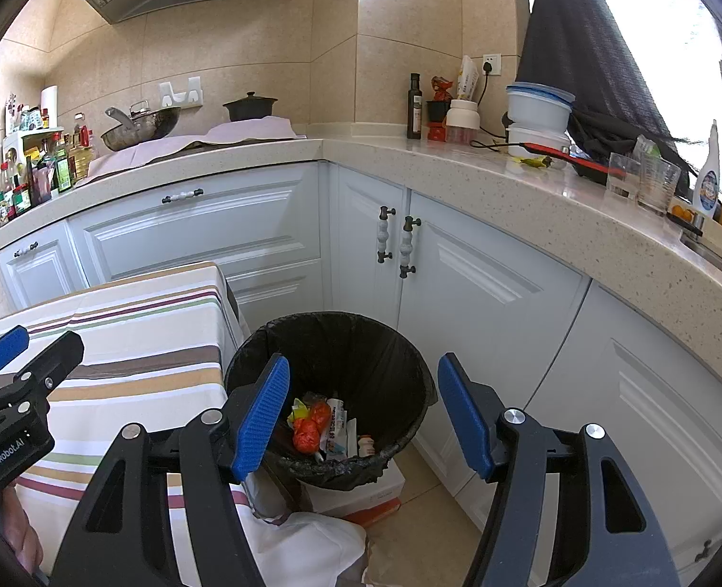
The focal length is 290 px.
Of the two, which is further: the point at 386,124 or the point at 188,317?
the point at 386,124

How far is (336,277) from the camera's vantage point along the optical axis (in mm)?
933

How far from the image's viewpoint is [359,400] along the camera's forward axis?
1.587ft

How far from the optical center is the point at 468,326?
1.422 feet

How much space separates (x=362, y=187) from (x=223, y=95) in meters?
0.888

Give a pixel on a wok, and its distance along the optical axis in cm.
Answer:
(140, 126), 60.2 cm

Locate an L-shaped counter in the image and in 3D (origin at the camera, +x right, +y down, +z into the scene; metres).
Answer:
[529,187], at (0.170, -0.105, 0.247)

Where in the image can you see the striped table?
(140, 339)

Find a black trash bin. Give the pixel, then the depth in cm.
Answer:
(335, 354), 49.1 cm

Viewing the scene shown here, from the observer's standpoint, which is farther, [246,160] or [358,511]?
[246,160]

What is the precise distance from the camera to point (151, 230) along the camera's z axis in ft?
2.111

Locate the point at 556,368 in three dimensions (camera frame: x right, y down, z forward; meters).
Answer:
(0.237, 0.093, 0.291)

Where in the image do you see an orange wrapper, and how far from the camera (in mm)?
[309, 430], 418 mm

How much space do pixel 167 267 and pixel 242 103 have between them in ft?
1.940

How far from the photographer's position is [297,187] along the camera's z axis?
30.82 inches

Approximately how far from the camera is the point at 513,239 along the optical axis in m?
0.317

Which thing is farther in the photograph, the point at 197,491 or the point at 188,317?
the point at 188,317

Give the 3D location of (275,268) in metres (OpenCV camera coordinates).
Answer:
(-0.267, -0.076, 0.886)

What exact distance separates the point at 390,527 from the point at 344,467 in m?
0.523

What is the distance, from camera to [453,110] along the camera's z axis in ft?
2.431

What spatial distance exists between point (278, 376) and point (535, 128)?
2.428ft

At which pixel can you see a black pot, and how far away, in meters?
(249, 106), 0.795 meters

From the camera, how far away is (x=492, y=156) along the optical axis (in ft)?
1.616
